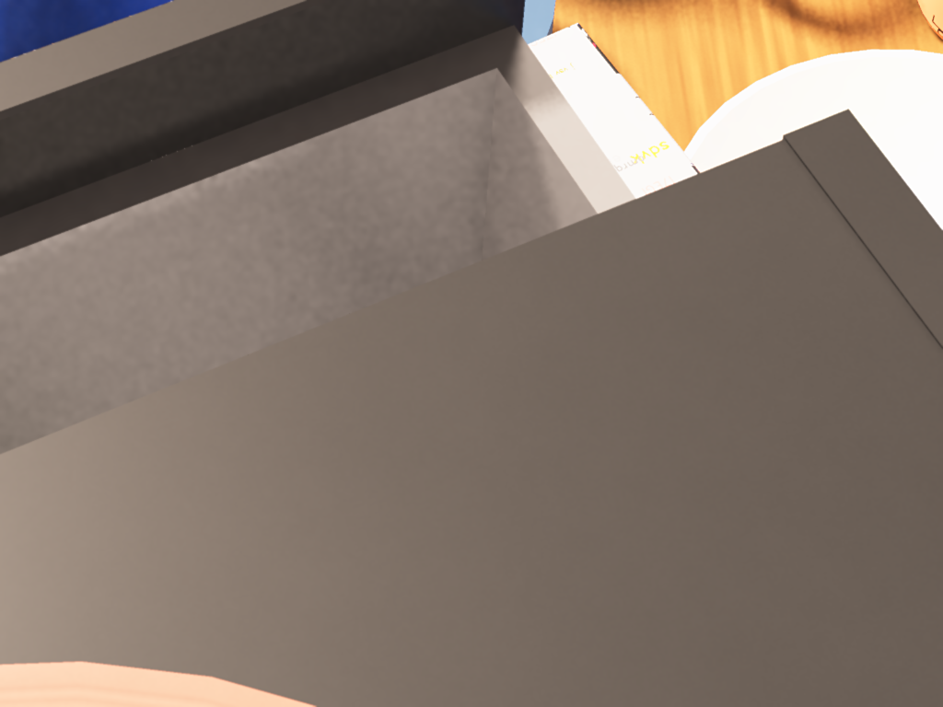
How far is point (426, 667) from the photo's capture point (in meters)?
0.394

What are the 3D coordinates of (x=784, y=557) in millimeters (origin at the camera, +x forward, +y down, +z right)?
(407, 30, 46)

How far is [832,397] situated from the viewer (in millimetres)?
424

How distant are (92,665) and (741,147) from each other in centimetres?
50.5

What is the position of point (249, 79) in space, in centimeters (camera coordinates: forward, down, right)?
(49.3, -4.9, -4.0)

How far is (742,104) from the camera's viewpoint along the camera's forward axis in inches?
33.55

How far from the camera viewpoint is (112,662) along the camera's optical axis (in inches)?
15.42

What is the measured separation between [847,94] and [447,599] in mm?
494

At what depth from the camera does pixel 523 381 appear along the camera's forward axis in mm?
423

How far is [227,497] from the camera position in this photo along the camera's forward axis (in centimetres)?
40.8

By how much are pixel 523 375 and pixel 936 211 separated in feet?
1.501

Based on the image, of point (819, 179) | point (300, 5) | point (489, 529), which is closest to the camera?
point (489, 529)

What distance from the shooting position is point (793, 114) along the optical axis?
33.83 inches

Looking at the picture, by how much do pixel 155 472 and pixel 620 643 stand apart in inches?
2.92

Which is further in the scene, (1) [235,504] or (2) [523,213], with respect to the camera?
(2) [523,213]

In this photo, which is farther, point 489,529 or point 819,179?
point 819,179

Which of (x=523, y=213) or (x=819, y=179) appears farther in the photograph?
(x=523, y=213)

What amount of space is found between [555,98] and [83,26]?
0.146 meters

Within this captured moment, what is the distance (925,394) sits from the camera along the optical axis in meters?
0.425

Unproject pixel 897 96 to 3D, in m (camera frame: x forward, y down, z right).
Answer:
(0.866, -0.081, 0.135)

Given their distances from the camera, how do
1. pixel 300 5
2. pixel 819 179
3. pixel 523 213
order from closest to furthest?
1. pixel 819 179
2. pixel 300 5
3. pixel 523 213

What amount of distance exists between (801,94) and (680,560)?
47.4 centimetres

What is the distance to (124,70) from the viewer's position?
47.5 centimetres
